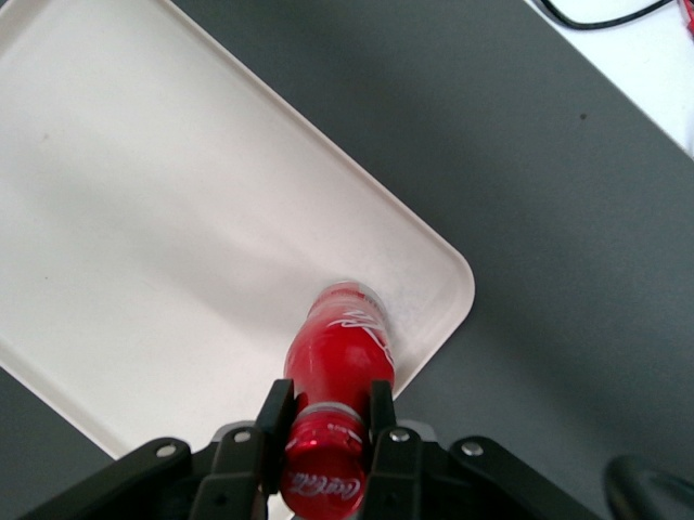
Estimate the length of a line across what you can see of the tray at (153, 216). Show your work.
True size ≈ 27.5 cm
Edges: (34, 392), (286, 103)
Apparent size = sqrt((286 - 34)^2 + (392 - 103)^2) = 383 px
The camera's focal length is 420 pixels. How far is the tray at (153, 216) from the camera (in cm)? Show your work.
Distance = focal length * true size / apparent size = 420 * 27.5 / 383 = 30.2 cm
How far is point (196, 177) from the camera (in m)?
0.30
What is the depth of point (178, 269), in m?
0.30
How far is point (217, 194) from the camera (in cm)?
30.0
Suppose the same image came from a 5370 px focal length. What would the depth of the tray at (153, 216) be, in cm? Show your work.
Distance = focal length * true size / apparent size = 5370 * 27.5 / 383 = 385.6 cm
